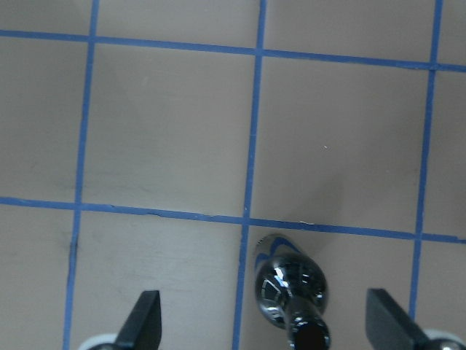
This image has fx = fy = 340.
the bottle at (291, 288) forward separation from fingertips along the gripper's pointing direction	14.0 centimeters
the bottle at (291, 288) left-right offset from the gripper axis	3.9 centimeters right
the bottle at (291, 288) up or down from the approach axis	down
